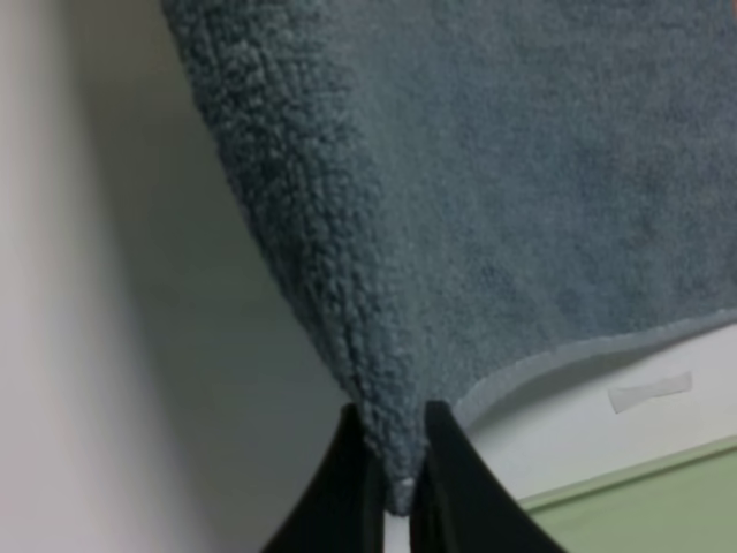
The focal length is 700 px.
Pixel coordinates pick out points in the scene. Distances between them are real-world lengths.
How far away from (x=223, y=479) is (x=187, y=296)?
0.068m

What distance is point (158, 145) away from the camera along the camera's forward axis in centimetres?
24.9

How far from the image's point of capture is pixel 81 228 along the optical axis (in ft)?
0.799

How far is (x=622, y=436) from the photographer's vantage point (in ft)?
0.984

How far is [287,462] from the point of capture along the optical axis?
26.2 centimetres

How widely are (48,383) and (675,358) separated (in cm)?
25.0

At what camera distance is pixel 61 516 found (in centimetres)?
24.1

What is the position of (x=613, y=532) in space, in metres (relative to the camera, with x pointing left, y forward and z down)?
(-0.101, 0.295, 0.106)

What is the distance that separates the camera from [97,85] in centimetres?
24.4

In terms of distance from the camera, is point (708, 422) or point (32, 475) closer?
point (32, 475)

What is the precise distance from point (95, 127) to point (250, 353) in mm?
95

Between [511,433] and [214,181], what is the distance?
0.154 m

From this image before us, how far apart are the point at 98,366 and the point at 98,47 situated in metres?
0.110

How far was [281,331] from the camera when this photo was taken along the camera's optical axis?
0.261 metres

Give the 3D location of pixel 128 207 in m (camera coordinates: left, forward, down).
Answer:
(0.084, 0.247, -0.024)

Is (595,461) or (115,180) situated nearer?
(115,180)

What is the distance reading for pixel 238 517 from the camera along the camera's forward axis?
25.7 cm

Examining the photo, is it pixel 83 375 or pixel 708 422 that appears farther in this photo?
pixel 708 422

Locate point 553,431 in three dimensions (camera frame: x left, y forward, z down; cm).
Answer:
(-7.6, 29.2, 6.4)

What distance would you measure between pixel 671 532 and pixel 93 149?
27.7cm

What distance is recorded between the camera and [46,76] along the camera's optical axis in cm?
24.0
